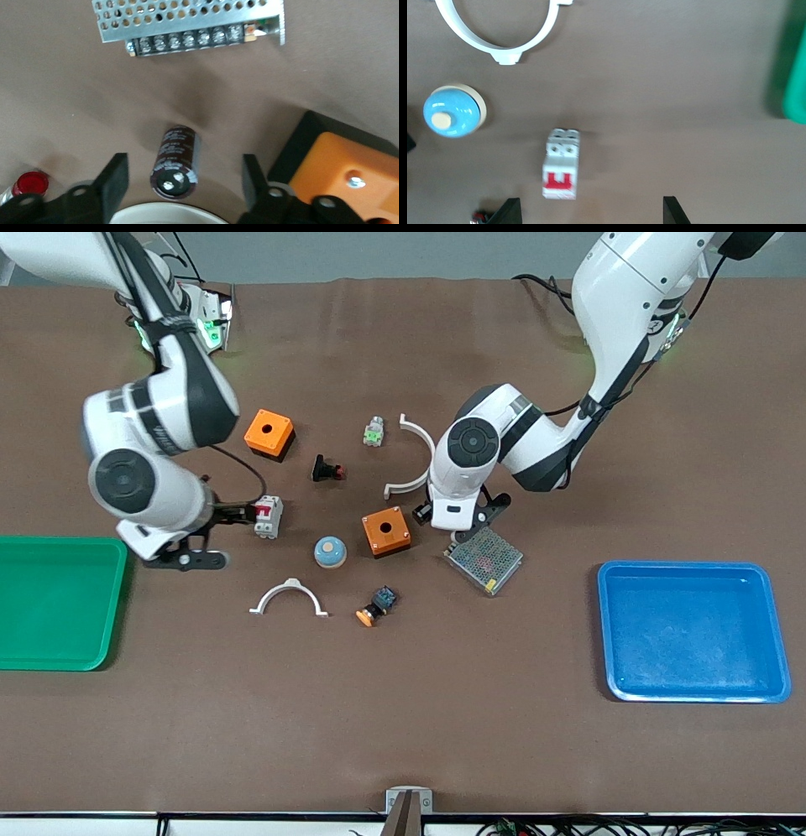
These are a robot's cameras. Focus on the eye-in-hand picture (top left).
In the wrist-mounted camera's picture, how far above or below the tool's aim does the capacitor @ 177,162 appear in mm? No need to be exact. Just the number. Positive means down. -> -11
